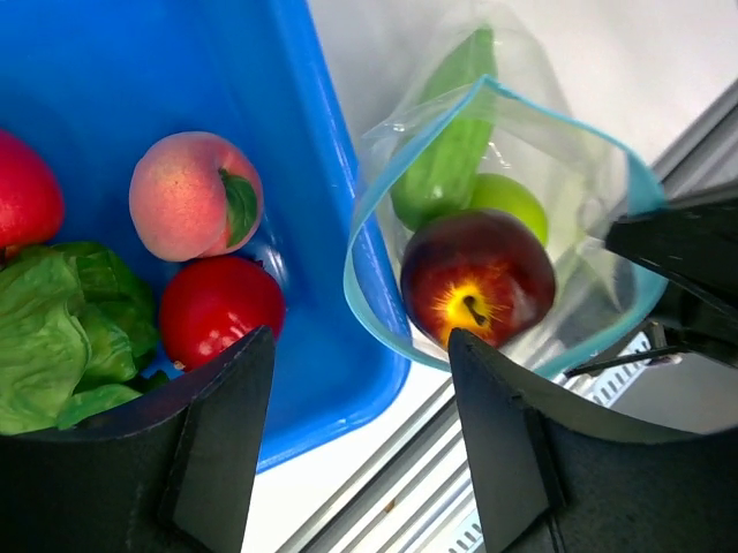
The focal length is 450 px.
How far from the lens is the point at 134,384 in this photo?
24.6 centimetres

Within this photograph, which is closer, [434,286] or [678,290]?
[434,286]

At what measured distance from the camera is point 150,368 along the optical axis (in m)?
0.291

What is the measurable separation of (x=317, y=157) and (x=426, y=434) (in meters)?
0.292

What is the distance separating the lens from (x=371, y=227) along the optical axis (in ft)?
0.722

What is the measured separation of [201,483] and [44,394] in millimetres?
163

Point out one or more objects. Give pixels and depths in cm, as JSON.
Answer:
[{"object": "peach", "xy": [190, 196], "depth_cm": 23.3}]

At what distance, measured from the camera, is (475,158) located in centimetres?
26.5

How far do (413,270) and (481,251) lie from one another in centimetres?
3.5

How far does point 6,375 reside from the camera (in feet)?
0.653

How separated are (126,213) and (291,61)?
16.8 centimetres

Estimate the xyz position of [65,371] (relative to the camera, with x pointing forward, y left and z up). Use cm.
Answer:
(20.4, 14.0, -4.2)

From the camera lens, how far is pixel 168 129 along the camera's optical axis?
0.953 feet

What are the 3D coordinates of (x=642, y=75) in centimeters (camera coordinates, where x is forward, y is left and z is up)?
(39.8, -24.4, 18.4)

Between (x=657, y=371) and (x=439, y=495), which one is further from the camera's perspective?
(x=657, y=371)

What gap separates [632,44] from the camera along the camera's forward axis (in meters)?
0.388

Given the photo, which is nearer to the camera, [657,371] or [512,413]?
[512,413]

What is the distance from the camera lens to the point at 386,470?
1.329 feet
